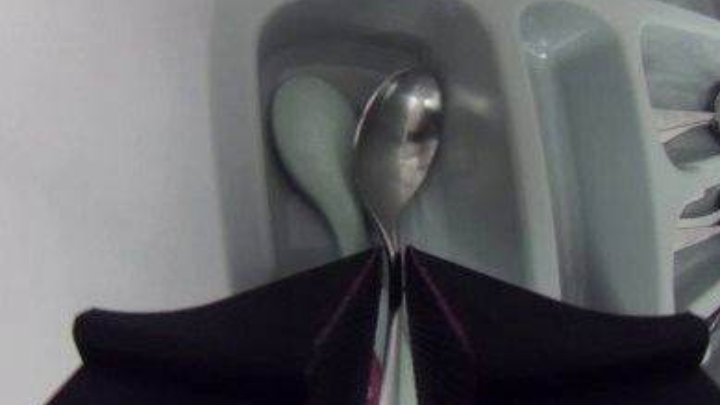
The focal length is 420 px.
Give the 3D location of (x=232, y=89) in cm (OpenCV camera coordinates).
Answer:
(-2.7, -2.3, 8.3)

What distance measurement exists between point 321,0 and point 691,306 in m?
0.196

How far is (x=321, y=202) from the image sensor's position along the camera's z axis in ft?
0.353

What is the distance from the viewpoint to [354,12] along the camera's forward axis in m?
0.096

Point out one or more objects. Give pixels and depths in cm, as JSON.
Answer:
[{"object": "metal spoon", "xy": [398, 139], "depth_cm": 10.9}, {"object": "pale green utensil", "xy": [302, 159], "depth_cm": 10.4}]

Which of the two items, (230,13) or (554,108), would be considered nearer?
(230,13)

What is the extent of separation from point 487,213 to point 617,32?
73 millimetres

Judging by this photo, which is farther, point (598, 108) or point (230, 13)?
point (598, 108)

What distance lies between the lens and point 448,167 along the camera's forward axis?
11.1 centimetres

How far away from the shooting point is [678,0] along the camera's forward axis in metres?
0.199

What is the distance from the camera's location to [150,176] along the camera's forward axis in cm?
10.7

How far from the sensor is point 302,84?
0.104 metres

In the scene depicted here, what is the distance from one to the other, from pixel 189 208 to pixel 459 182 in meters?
0.074

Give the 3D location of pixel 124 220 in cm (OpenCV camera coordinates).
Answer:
(-6.5, 0.7, 10.4)

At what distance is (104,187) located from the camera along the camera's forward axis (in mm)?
103

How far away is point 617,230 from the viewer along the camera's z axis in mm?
117

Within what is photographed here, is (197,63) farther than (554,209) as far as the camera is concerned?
No

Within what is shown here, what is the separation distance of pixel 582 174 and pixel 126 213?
0.141 m
